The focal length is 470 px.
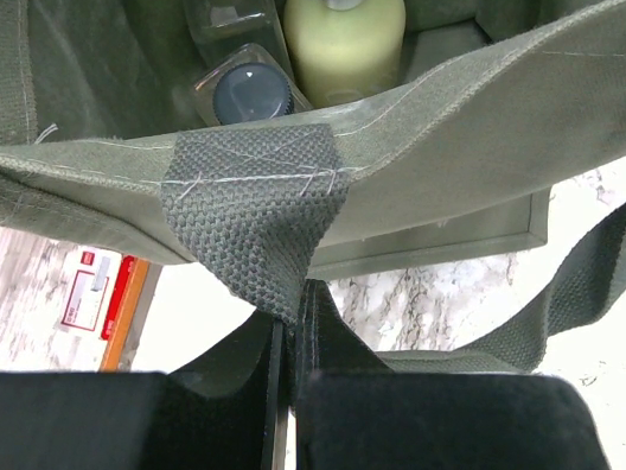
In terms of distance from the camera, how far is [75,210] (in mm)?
114

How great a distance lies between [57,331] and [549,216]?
1.327ft

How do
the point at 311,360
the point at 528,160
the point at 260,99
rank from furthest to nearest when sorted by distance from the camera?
the point at 260,99
the point at 528,160
the point at 311,360

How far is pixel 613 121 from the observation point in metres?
0.116

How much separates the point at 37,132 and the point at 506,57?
0.121 m

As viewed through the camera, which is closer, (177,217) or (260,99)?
(177,217)

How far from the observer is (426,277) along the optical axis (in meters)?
0.361

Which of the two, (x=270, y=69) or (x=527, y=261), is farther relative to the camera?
(x=527, y=261)

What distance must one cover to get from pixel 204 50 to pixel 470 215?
221 mm

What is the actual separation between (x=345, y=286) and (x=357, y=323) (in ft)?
0.097

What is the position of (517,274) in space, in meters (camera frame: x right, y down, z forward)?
(0.158, 0.031, 0.354)

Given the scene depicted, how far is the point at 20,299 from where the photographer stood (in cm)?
38.7

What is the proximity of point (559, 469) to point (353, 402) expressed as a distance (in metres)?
0.014

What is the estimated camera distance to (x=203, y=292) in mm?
374

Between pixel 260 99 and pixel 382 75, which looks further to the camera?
pixel 382 75

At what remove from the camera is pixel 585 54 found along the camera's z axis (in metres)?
0.089

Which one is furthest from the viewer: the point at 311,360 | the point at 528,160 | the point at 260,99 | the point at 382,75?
the point at 382,75

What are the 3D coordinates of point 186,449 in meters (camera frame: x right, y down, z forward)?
(-0.010, 0.018, 0.038)

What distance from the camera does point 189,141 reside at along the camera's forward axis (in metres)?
0.103

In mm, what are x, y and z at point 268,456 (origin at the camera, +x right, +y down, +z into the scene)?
(-6, 31, 66)

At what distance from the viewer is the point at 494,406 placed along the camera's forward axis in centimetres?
3.2

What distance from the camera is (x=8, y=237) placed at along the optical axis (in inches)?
15.66

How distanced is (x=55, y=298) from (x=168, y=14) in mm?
248
